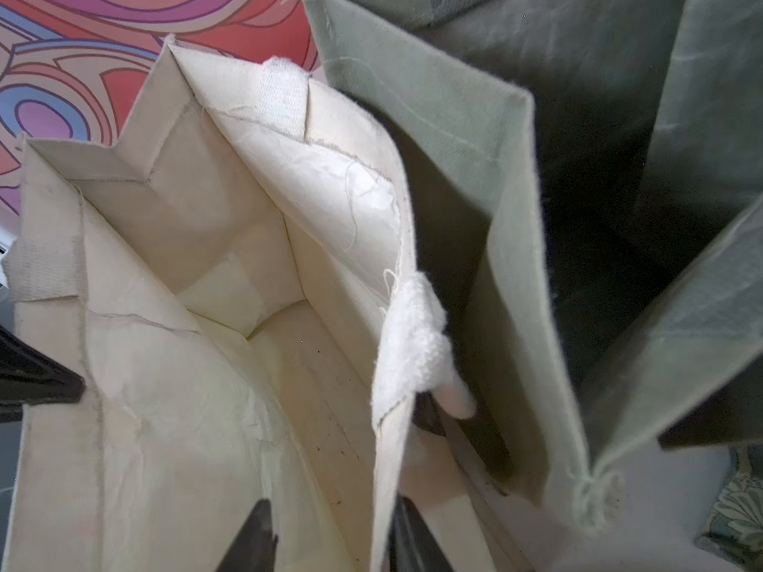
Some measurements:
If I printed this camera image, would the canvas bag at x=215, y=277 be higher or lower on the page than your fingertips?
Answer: Higher
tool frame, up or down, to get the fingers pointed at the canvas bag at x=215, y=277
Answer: Down
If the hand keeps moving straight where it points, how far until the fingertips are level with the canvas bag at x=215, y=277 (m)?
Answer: Around 0.240 m
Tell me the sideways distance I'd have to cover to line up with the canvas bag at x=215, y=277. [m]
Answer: Left 0.109 m
